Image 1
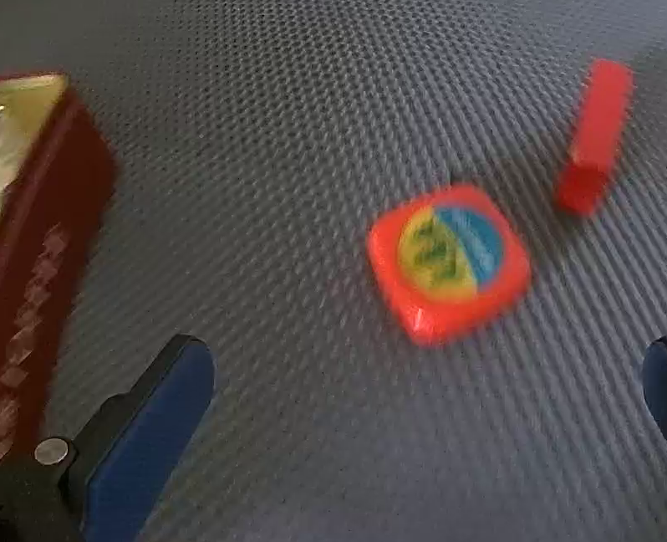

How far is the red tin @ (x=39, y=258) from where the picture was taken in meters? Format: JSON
{"result_m": 0.167}
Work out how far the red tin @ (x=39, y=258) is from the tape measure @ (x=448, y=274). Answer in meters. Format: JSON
{"result_m": 0.146}
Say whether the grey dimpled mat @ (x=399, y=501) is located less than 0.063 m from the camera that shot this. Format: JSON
{"result": false}
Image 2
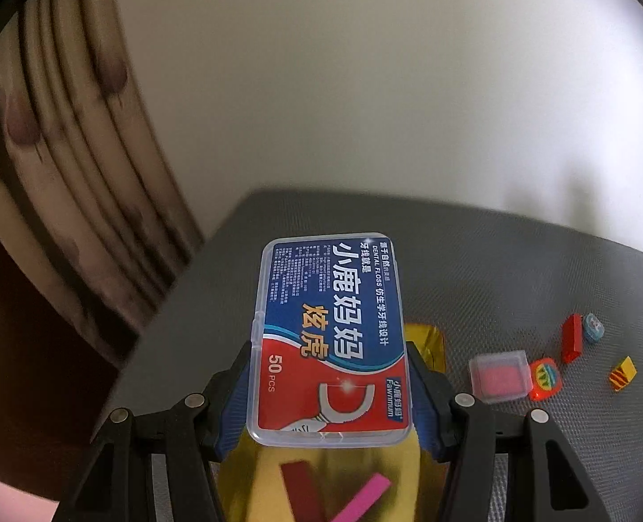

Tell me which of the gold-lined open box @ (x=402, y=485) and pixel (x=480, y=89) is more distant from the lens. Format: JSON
{"result": "pixel (x=480, y=89)"}
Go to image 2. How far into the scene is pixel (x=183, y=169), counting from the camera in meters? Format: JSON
{"result_m": 0.619}
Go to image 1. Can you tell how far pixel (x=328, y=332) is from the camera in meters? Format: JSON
{"result_m": 0.174}
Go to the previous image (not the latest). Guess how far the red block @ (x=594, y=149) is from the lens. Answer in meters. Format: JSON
{"result_m": 0.161}
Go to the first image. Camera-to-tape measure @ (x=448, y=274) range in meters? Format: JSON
{"result_m": 0.162}
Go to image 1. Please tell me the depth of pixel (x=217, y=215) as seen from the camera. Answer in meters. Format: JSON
{"result_m": 0.202}
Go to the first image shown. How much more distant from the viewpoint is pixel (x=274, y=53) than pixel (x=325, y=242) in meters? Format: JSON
{"result_m": 0.055}
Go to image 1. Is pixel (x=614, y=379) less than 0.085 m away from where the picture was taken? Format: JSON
{"result": false}
